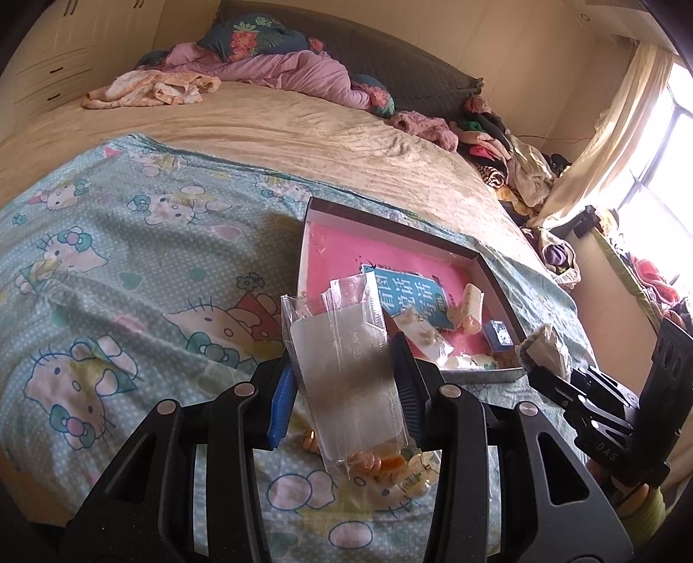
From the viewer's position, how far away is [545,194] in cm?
138.8

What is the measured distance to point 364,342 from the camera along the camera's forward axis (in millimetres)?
107

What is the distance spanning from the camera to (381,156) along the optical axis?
73.4 centimetres

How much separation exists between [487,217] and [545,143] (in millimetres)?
2067

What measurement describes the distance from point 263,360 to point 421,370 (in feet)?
0.45

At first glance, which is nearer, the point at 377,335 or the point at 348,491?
the point at 377,335

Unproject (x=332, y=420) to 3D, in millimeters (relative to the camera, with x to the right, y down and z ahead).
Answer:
(-6, 61, 102)

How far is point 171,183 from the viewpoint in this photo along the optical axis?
301 millimetres

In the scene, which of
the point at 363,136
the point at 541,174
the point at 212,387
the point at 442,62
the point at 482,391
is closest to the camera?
the point at 212,387

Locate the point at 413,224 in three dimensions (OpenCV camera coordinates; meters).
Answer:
(0.122, -0.093, 0.468)

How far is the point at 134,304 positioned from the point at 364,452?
20.3cm

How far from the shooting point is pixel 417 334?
26.5cm

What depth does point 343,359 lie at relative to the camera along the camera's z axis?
10.3 cm

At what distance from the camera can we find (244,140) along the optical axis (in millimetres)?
479

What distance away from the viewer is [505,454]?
0.05 metres

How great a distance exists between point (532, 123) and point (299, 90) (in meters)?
2.17

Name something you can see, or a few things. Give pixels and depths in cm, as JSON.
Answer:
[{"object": "white card", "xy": [347, 368], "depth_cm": 10.3}]

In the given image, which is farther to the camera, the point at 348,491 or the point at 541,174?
the point at 541,174
